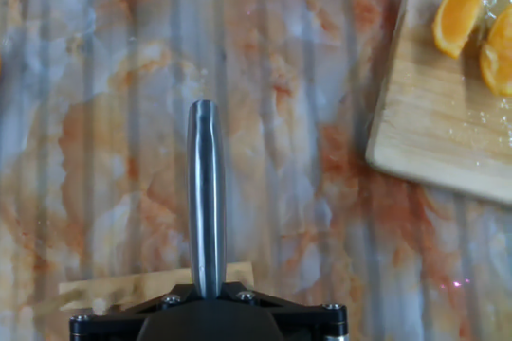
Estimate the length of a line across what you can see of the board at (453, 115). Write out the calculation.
Actual size ~ 13.8 cm
Opposite edges: (436, 185), (473, 35)
Size in pixels = sqrt((473 - 436)**2 + (185 - 35)**2) = 154 px
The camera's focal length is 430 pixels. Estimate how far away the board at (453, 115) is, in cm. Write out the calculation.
Distance from the camera = focal length * actual size / size in pixels = 430 * 13.8 / 154 = 38.5 cm
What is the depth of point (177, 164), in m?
0.378
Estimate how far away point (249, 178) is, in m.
0.376
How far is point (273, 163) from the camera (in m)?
0.378
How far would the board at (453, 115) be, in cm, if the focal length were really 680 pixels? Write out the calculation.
Distance from the camera = focal length * actual size / size in pixels = 680 * 13.8 / 154 = 60.9 cm
